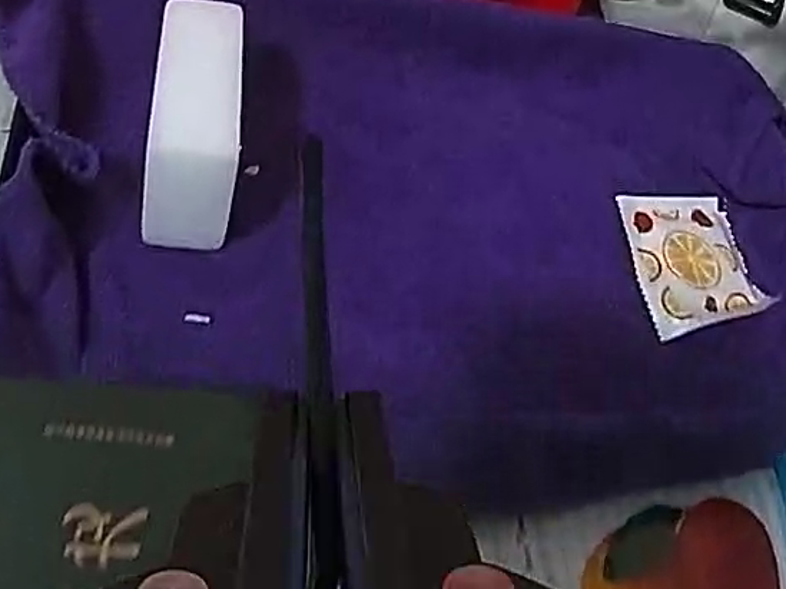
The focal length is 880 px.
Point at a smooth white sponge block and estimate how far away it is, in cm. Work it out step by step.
Location: (191, 123)
Edges: (148, 120), (241, 127)
Size in pixels = sqrt((241 - 148)^2 + (127 - 120)^2) = 93 px
Real size: about 3.0 cm
Distance from the camera = focal length * real size / size in pixels = 880 * 3.0 / 93 = 28.4 cm
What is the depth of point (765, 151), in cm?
36.7
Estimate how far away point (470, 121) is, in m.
0.377
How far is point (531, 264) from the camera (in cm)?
33.2
